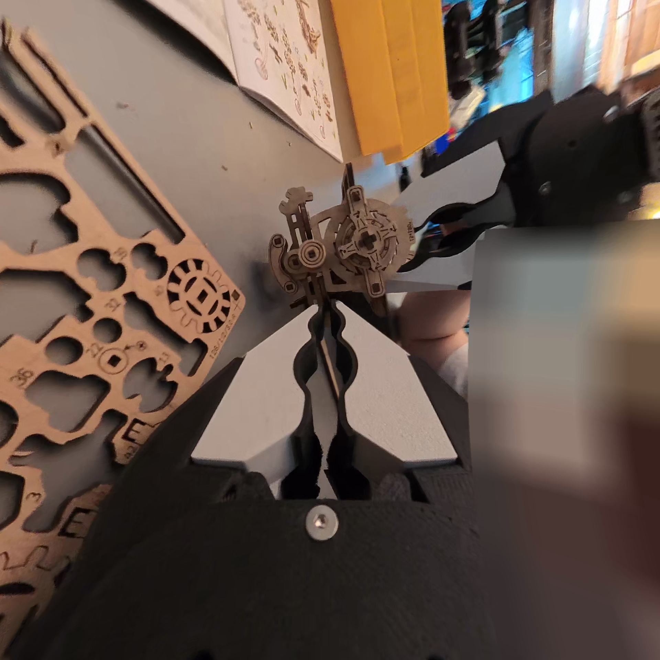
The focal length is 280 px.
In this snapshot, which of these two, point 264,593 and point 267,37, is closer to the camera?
point 264,593

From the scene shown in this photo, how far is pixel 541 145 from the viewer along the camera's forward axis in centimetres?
13.9

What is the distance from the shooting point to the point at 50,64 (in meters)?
0.07

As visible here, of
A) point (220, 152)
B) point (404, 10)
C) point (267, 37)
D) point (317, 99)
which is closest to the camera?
point (220, 152)

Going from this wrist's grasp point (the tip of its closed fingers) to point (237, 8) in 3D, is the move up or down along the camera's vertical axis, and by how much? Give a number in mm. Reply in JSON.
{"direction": "up", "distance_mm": 155}

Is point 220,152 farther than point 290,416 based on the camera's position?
Yes

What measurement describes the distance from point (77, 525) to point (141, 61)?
15.2 cm

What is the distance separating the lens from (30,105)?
0.07 m

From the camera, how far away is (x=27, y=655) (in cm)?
4.0

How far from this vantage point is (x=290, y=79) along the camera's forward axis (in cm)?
19.3

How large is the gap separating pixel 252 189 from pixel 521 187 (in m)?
0.15

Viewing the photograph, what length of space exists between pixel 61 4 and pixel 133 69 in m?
0.02

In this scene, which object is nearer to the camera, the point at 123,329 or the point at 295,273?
the point at 123,329

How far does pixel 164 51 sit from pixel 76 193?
79 mm

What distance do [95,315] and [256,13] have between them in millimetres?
195

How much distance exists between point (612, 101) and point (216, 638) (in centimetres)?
23.6

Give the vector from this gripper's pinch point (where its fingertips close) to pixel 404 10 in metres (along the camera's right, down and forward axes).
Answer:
(0.073, -0.293, 0.114)

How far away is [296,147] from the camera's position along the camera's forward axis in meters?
0.20

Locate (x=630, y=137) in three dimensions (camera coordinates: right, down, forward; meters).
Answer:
(0.149, -0.095, 0.137)

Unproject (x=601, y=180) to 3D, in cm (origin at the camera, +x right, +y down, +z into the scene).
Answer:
(14.0, -7.7, 14.3)

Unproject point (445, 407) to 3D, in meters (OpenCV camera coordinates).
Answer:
(0.032, 0.022, 0.077)

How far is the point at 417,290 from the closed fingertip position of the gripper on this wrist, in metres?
0.06

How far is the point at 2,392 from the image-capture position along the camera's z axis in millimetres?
63

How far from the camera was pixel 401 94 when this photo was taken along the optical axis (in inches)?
11.85

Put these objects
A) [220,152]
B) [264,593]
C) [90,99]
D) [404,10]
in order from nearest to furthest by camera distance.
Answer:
[264,593] → [90,99] → [220,152] → [404,10]

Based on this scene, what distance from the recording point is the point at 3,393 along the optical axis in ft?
0.21

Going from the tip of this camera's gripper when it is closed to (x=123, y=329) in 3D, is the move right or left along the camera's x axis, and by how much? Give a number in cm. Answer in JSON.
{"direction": "left", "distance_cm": 6.3}
